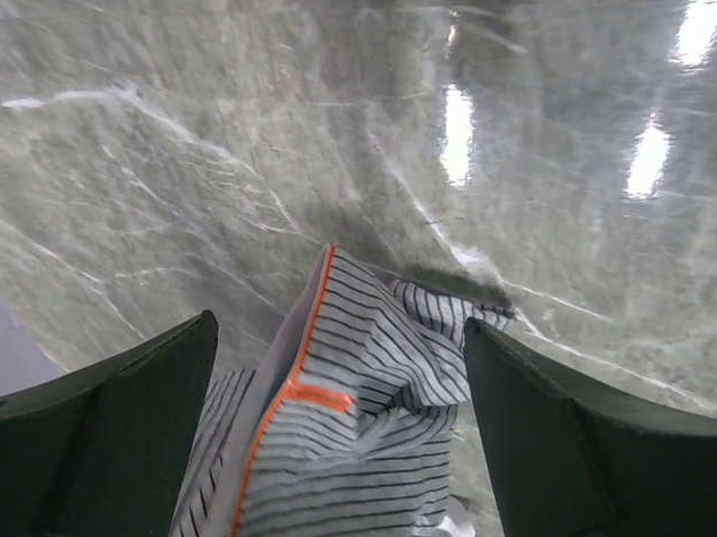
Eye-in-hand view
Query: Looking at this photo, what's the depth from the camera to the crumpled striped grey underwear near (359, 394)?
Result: around 19.7 centimetres
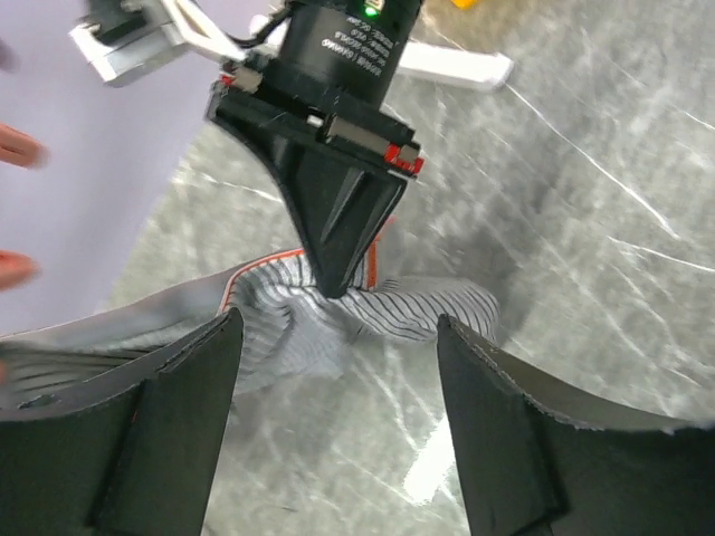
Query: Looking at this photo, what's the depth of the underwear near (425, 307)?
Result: around 28.6 centimetres
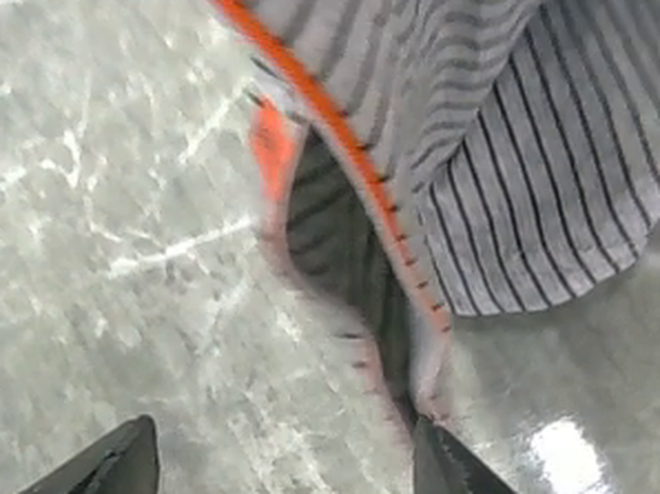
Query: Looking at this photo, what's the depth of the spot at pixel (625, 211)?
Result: around 22.7 centimetres
